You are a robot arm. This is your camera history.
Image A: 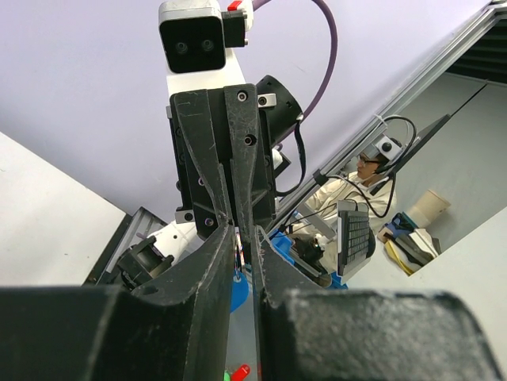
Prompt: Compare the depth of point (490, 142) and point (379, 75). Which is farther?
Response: It's point (490, 142).

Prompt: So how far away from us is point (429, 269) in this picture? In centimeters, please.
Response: That's 233 cm.

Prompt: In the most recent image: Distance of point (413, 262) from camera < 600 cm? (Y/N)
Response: Y

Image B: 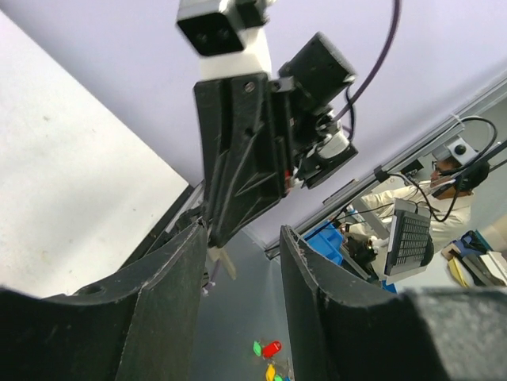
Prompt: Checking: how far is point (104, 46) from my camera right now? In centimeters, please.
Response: Its depth is about 79 cm.

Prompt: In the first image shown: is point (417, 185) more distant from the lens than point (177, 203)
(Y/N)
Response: Y

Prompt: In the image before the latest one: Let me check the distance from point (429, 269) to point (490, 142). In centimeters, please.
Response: Roughly 151 cm.

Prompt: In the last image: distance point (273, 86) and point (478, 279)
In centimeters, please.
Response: They're about 270 cm apart.

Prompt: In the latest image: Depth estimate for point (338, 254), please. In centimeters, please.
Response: Its depth is about 115 cm.

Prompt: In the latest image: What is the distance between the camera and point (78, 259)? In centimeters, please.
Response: Maybe 52 cm.

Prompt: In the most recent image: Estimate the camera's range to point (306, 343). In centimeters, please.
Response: About 7 cm from the camera.

